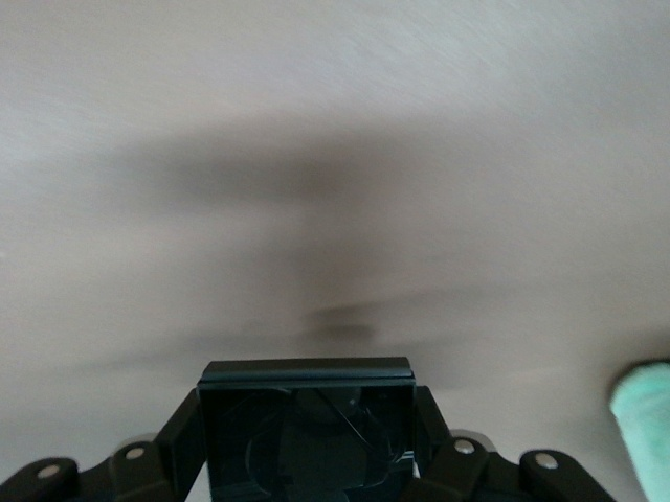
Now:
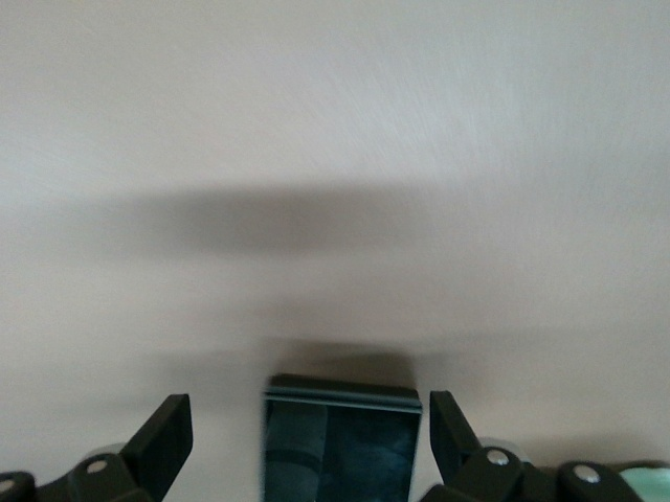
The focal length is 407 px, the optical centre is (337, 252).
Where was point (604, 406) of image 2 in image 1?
out of view
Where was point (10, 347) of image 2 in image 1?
[91, 276]
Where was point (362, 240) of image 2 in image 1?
[483, 100]
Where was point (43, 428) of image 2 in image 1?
[138, 358]
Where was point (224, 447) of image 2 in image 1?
hidden
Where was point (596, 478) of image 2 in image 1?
on the gripper
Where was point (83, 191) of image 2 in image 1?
[144, 81]
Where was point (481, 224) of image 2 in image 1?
[633, 61]
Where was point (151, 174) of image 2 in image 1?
[222, 47]
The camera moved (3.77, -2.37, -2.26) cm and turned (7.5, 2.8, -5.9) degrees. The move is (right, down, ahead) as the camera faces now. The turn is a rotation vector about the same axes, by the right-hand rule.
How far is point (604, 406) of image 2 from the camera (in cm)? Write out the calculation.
Match in image 1: out of view, so can't triangulate
Depth ~ 18.3 cm
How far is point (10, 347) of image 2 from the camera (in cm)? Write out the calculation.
Match in image 1: (91, 276)
Lens distortion: small
Without the rotation = (91, 276) rotated by (-7.5, -2.8, 5.9) degrees = (56, 304)
Shift in x = 56 - 10 = 46 px
Pixels from centre = 56 - 337 = -281 px
Depth = (focal length * move right - pixels from centre * move ahead) / shift = (407 * 3.77 - (-281) * (-2.26)) / 46 = (1534.39 - 635.06) / 46 = 899.33 / 46 = 19.6 cm
